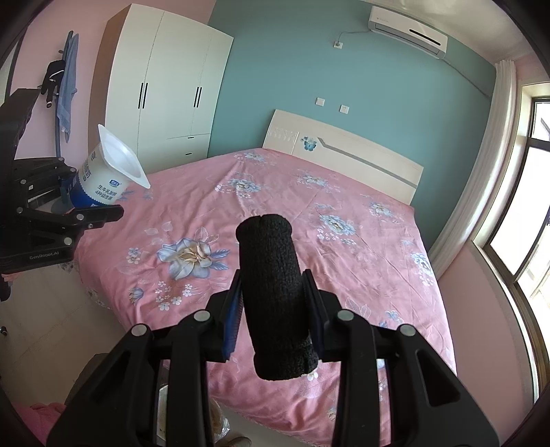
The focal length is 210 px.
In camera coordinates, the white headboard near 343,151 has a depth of 2.053 metres.
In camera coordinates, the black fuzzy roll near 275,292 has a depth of 0.093 metres.
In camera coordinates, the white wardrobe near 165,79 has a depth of 1.574 metres.
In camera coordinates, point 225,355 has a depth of 0.066 metres.
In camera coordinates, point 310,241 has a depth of 0.937 metres.
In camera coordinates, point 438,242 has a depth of 1.762 metres.
